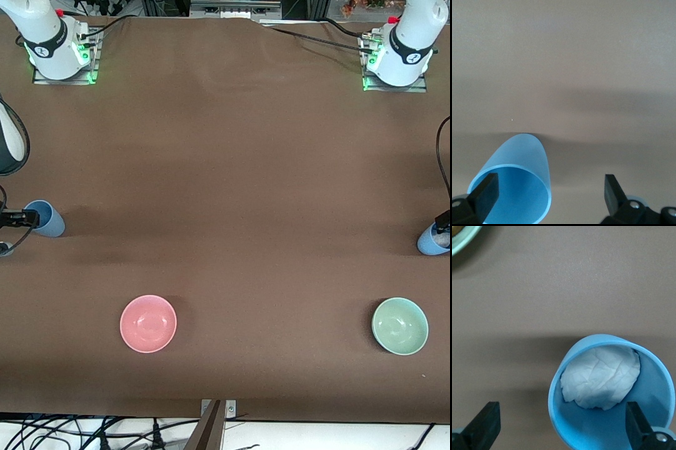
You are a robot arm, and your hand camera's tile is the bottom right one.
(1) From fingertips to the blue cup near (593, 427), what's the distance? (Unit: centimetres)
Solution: Around 3 cm to the blue cup near (593, 427).
